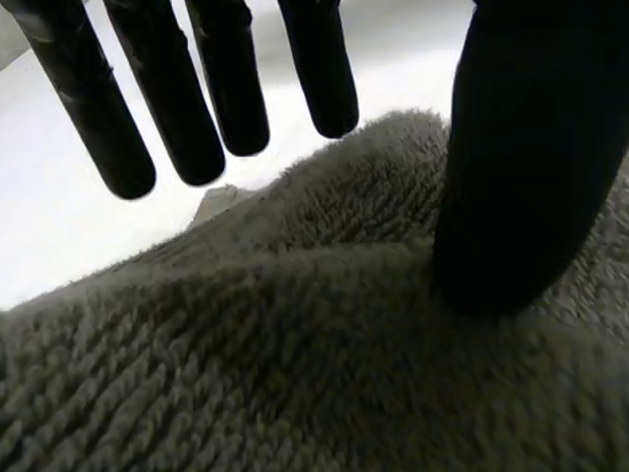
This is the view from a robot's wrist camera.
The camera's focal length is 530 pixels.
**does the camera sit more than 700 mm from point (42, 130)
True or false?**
false

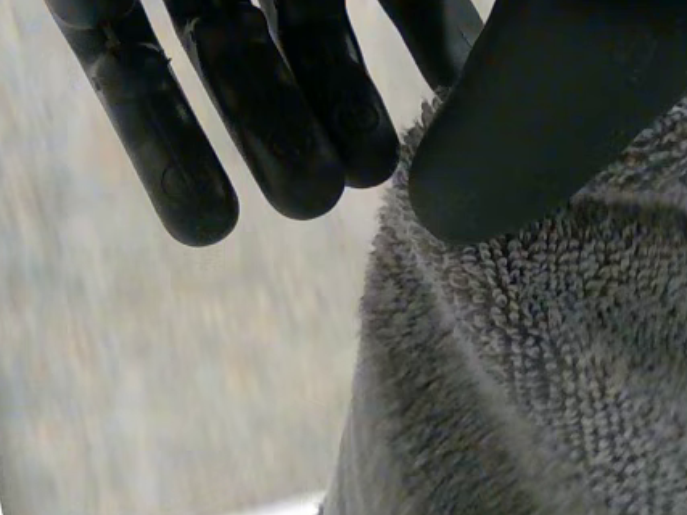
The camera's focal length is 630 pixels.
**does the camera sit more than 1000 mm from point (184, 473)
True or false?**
false

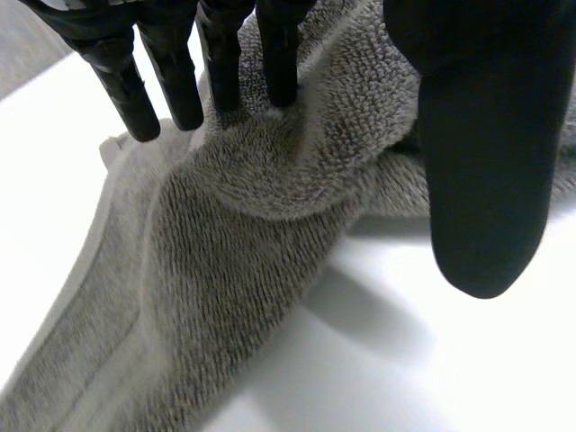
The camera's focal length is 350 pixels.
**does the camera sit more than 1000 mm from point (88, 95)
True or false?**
false

